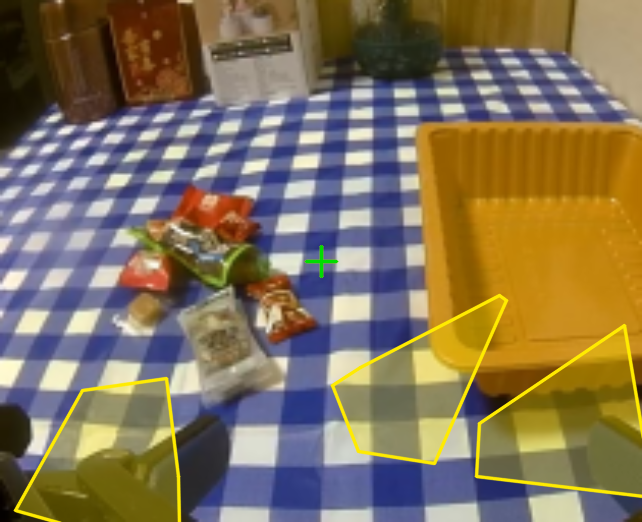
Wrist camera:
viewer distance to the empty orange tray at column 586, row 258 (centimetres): 40
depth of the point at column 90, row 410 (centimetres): 35
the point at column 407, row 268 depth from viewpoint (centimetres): 41
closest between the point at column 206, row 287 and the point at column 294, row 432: point at column 294, row 432
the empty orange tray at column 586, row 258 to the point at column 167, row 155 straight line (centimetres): 47
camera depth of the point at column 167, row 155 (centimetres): 63
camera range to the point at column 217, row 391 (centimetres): 33
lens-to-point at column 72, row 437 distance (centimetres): 33
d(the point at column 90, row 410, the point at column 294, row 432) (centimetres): 15
